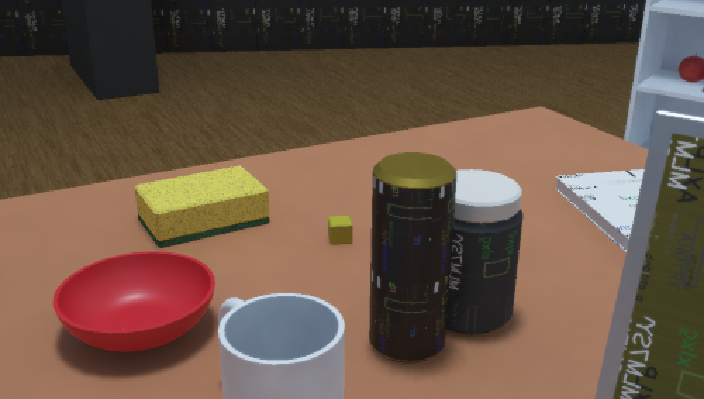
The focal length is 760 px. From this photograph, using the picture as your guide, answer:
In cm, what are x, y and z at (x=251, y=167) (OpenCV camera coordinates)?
(-10.9, -3.5, 82.7)

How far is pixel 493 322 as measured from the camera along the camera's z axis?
534 mm

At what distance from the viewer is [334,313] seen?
42.7 cm

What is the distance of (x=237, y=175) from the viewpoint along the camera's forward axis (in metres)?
0.716

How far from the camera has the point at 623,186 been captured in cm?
75.1

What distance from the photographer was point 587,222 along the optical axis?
27.92 inches

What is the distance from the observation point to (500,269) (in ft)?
1.696

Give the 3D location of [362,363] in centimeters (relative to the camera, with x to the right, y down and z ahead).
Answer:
(0.7, 10.9, 51.1)

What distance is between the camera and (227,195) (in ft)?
2.213

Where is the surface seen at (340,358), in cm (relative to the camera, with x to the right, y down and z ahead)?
(-0.6, 8.6, 41.1)

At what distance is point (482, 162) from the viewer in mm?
844

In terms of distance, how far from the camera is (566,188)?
2.482 feet
